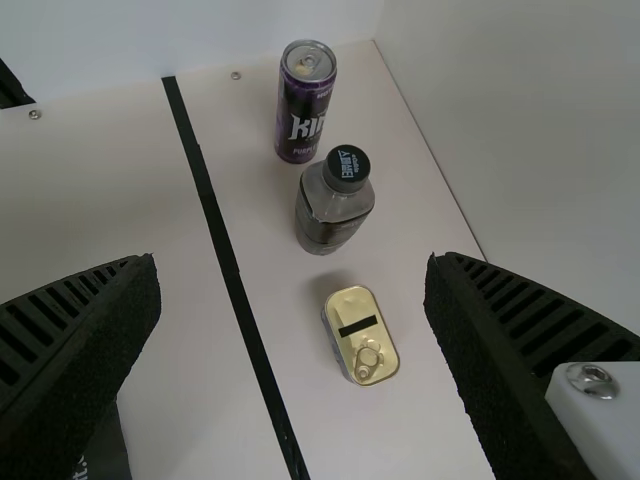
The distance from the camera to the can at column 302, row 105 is 406 millimeters.
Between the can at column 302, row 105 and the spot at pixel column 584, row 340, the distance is 373 millimeters.
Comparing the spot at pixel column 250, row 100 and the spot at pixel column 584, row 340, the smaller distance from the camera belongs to the spot at pixel column 584, row 340.
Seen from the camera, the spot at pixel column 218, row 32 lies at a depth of 500 millimeters.
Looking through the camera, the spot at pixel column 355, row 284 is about 474 millimeters away.
